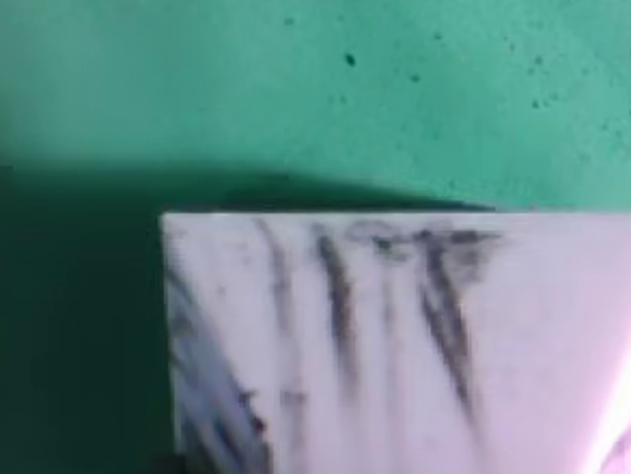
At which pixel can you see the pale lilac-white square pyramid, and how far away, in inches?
427,466, 4 inches
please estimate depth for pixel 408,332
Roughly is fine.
4 inches
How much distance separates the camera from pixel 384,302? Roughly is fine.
4 inches
